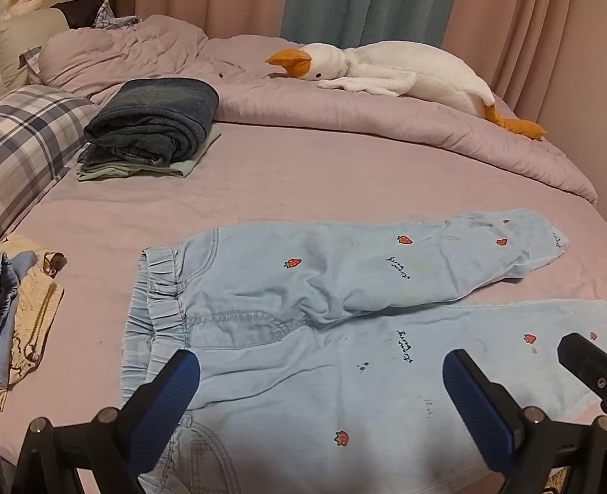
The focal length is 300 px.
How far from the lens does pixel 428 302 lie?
0.911 ft

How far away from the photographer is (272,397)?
212 mm

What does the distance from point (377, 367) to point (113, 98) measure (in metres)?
0.613

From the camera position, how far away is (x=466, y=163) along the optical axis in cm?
61.4

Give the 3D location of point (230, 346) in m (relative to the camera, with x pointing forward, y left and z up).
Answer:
(0.242, 0.065, -0.085)

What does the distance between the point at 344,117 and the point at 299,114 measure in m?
0.099

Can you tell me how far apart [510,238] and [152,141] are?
553 millimetres

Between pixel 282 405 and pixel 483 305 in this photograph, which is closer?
pixel 282 405

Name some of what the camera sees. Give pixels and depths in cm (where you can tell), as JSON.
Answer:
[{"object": "bunched quilt", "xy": [372, 114], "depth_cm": 60.5}, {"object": "plaid pillow", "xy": [3, 157]}, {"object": "goose plush", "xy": [400, 75], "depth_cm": 69.6}, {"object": "pink bed sheet", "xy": [276, 185], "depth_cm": 44.5}]

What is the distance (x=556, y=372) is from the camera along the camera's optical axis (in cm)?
23.4

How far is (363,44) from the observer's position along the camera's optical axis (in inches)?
45.10

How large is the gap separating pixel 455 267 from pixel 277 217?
231 mm

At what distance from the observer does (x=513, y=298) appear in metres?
0.318

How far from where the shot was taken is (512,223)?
1.378 feet

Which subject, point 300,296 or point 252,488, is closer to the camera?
point 252,488

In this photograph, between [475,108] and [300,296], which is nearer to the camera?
[300,296]

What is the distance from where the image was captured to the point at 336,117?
60.4 centimetres

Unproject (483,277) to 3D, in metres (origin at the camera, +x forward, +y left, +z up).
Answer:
(0.303, -0.215, -0.033)
